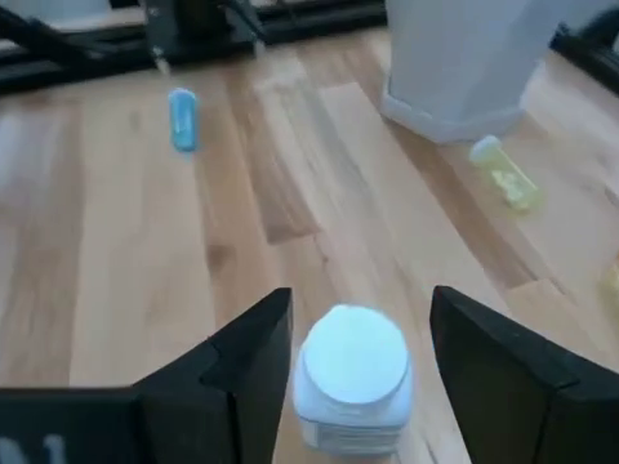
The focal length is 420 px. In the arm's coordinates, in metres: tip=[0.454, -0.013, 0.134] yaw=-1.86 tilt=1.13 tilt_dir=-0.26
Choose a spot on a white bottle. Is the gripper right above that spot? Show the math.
White bottle: at (353, 369)
Where the gripper would land: (365, 393)
Error right in the picture ≈ -0.004 m
Error up in the picture ≈ 0.008 m
Picture right, in the arm's axes = (cos(yaw), sin(yaw)) = (cos(-1.86), sin(-1.86)) = (-0.285, -0.958)
Picture up, in the arm's axes = (-sin(yaw), cos(yaw)) = (0.958, -0.285)
Move = error right × picture right + error up × picture up = -0.004 × (-0.285, -0.958) + 0.008 × (0.958, -0.285) = (0.009, 0.002) m
Target = tip + move = (0.454, -0.013) + (0.009, 0.002) = (0.463, -0.011) m
Length of the move = √(0.009² + 0.002²) = 0.009 m
Lined up (within 0.02 m)? 0.009 < 0.02, so yes
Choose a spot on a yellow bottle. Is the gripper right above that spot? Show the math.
Yellow bottle: at (503, 173)
Where the gripper would land: (365, 393)
Error right in the picture ≈ 0.122 m
Error up in the picture ≈ 0.201 m
Picture right, in the arm's axes = (cos(yaw), sin(yaw)) = (cos(-1.86), sin(-1.86)) = (-0.285, -0.958)
Picture up, in the arm's axes = (-sin(yaw), cos(yaw)) = (0.958, -0.285)
Move = error right × picture right + error up × picture up = 0.122 × (-0.285, -0.958) + 0.201 × (0.958, -0.285) = (0.158, -0.174) m
Target = tip + move = (0.454, -0.013) + (0.158, -0.174) = (0.612, -0.187) m
Length of the move = √(0.158² + (-0.174)²) = 0.235 m
Lined up (within 0.02 m)? 0.235 ≥ 0.02, so no
